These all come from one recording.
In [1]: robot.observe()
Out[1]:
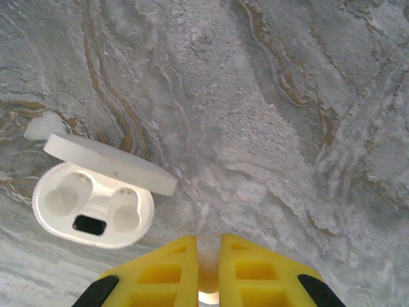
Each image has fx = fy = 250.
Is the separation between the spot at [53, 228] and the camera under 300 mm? yes
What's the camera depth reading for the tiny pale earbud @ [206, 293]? 89 mm
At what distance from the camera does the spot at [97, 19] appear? 142 mm
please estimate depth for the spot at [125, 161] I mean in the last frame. 102 mm
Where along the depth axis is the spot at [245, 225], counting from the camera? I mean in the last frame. 180 mm
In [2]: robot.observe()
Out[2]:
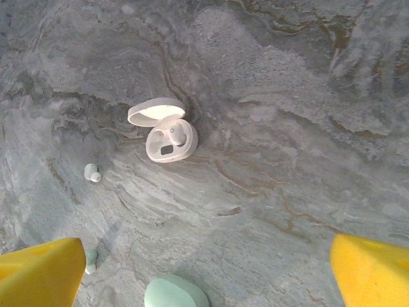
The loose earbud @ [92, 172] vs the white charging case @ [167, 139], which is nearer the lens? the white charging case
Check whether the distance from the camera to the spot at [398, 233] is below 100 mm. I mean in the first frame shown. no
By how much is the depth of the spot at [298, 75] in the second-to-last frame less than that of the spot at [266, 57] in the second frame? 39 mm
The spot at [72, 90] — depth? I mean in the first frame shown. 138 mm
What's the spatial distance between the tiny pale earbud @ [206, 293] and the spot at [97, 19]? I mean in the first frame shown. 151 mm
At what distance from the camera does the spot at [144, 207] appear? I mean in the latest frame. 275 mm
